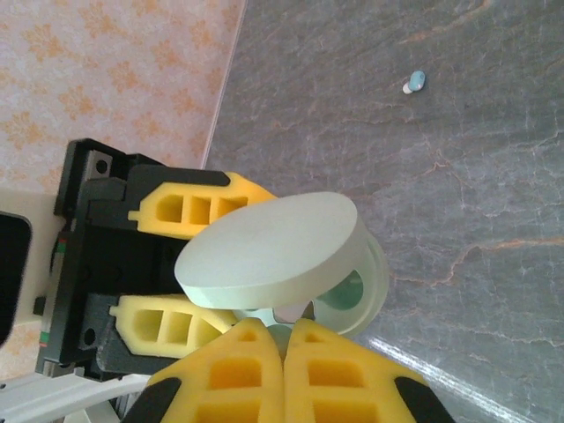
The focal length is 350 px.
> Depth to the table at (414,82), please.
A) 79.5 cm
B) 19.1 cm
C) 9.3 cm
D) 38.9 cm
D) 38.9 cm
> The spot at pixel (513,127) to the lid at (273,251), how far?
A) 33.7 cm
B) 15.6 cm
A) 33.7 cm
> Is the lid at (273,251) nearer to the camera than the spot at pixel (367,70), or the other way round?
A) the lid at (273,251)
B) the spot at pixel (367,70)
A) the lid at (273,251)
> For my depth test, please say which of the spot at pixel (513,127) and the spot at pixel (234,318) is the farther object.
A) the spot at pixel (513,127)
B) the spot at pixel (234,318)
A) the spot at pixel (513,127)
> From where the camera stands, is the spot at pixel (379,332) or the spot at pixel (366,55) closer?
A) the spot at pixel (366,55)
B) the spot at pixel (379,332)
B) the spot at pixel (379,332)
